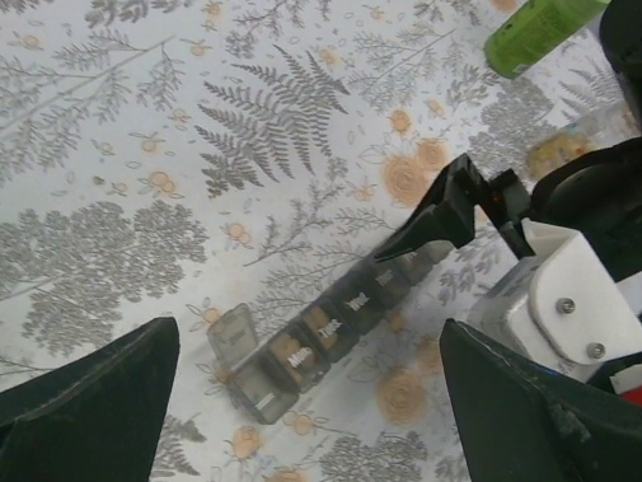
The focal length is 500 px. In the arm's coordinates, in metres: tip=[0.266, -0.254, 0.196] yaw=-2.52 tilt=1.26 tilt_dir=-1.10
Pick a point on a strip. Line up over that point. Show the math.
Strip: at (343, 318)
Spot straight below the gripper: (189, 390)
Offset right in the picture ≈ 0.090 m
Offset up in the picture ≈ 0.048 m
Picture right, in the arm's axes = (cos(yaw), sin(yaw)) = (cos(-2.52), sin(-2.52)) = (-0.813, -0.582)
Picture up, in the arm's axes = (-sin(yaw), cos(yaw)) = (0.582, -0.813)
Move = offset right × picture right + offset up × picture up = 0.090 × (-0.813, -0.582) + 0.048 × (0.582, -0.813) = (-0.045, -0.091) m
Target = tip + move = (0.266, -0.254) + (-0.045, -0.091) = (0.221, -0.345) m
Distance to move = √((-0.045)² + (-0.091)²) = 0.102 m
Already lined up (within 0.02 m)? 0.102 ≥ 0.02, so no
